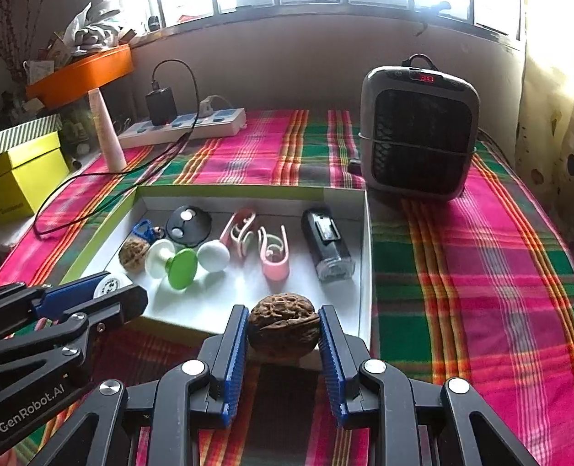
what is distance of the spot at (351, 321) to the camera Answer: 18.3 cm
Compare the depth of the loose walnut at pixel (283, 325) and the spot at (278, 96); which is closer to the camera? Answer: the loose walnut at pixel (283, 325)
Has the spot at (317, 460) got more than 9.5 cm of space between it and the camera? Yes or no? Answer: yes
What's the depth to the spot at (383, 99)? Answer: 22.3 cm
